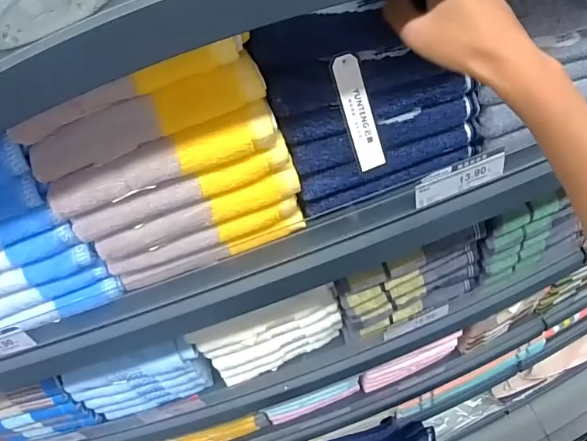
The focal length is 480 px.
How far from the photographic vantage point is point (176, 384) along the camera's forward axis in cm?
62.8

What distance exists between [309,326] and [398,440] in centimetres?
20.4

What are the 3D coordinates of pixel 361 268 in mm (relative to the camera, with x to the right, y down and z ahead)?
(75, 53, 525)

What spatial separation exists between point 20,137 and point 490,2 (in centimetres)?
35.3

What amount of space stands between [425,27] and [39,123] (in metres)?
0.282

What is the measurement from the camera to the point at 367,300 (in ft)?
1.930

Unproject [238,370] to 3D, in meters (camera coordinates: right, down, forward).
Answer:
(-0.079, 0.210, 0.647)

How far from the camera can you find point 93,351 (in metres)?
0.500

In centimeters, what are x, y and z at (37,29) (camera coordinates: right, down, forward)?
(-14.6, -10.4, 22.6)

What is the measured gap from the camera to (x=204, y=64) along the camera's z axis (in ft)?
1.064

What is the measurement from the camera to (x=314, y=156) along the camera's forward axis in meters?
0.412

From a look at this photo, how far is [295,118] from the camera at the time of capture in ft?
1.245

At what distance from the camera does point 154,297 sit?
1.521 feet

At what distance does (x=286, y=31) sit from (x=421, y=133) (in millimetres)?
164

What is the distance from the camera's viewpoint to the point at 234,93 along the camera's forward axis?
34.4 cm

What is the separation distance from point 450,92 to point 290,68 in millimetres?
155

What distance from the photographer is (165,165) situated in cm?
35.2

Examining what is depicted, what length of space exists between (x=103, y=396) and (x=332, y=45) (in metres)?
0.554
